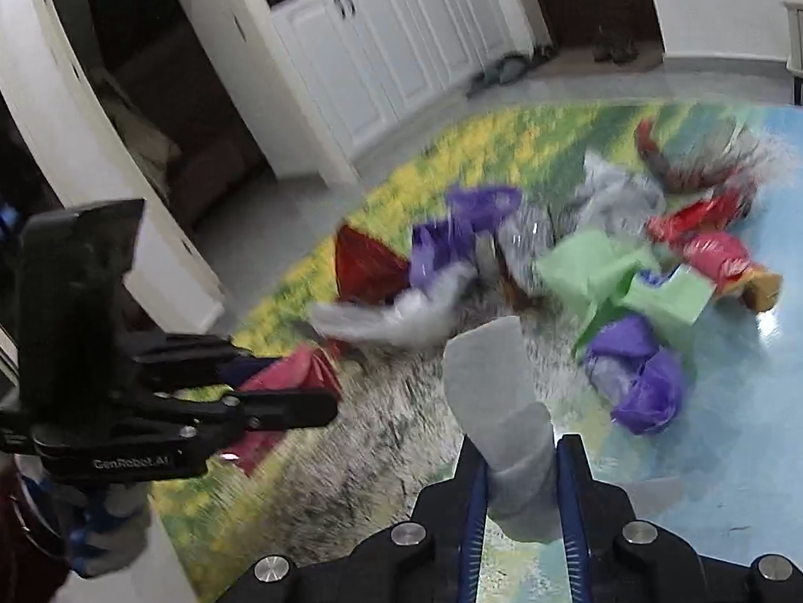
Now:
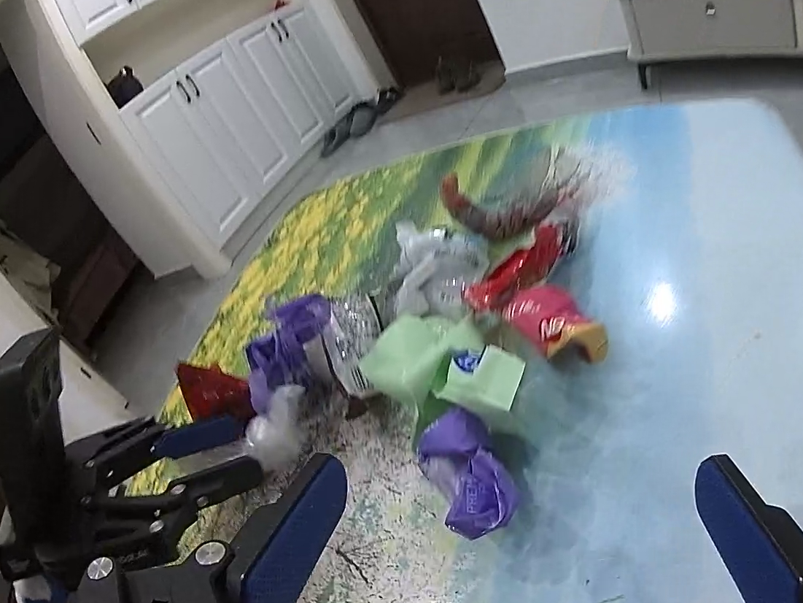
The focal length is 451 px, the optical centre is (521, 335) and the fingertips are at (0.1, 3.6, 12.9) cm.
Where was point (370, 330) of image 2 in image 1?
[543, 239]
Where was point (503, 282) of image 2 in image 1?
[689, 222]
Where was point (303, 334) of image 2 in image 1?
[480, 224]
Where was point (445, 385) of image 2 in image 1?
[627, 294]
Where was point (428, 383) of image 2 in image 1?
[609, 290]
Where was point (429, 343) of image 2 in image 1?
[610, 257]
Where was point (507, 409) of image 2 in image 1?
[690, 325]
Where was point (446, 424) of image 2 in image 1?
[623, 328]
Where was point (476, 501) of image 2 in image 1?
[647, 399]
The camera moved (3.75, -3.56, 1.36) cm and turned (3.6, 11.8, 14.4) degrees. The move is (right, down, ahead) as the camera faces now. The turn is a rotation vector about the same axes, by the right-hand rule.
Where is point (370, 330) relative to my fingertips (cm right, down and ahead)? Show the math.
In image 1: (543, 239)
Lens distortion: too large to triangulate
Estimated depth ≈ 26.8 cm
Right of the camera ≈ -9.4 cm
Down from the camera ≈ -0.3 cm
From the fingertips = (right, down, depth) − fingertips = (-9.4, -0.3, 26.8) − (0.1, 3.6, 12.9) = (-9.5, -3.9, 13.9) cm
Would closing now pinch that exact spot? no
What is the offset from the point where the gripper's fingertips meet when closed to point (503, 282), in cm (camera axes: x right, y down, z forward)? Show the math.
In image 1: (689, 222)
Lens distortion: too large to triangulate
Estimated depth ≈ 23.7 cm
Right of the camera = (x − centre x) × depth / focal length = (503 − 521) × 23.7 / 451 = -0.9 cm
Down from the camera = (y − centre y) × depth / focal length = (282 − 335) × 23.7 / 451 = -2.8 cm
From the fingertips = (right, down, depth) − fingertips = (-0.9, -2.8, 23.7) − (0.1, 3.6, 12.9) = (-1.0, -6.4, 10.8) cm
Would closing now pinch that exact spot? no
